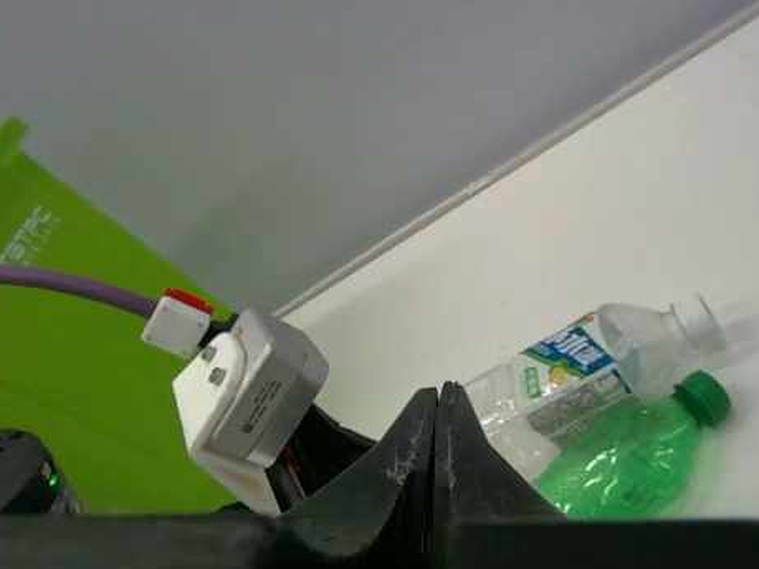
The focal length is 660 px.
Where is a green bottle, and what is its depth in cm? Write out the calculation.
Pixel: (624, 470)
Opposite edges: (607, 411), (679, 493)
Size in the image = √((679 - 607)² + (493 - 411)²) = 109 px
Physical size ≈ 6.2 cm
Depth = focal length · physical size / size in the image = 660 · 6.2 / 109 = 37.5 cm
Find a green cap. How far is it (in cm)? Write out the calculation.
Pixel: (701, 396)
Opposite edges: (685, 377), (723, 419)
Size in the image = √((723 - 685)² + (419 - 377)²) = 57 px
Physical size ≈ 3.2 cm
Depth = focal length · physical size / size in the image = 660 · 3.2 / 57 = 37.1 cm
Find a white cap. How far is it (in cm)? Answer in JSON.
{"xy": [698, 323], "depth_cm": 39.4}
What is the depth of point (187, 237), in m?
0.85
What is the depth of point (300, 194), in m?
0.80
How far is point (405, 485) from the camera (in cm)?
9.0
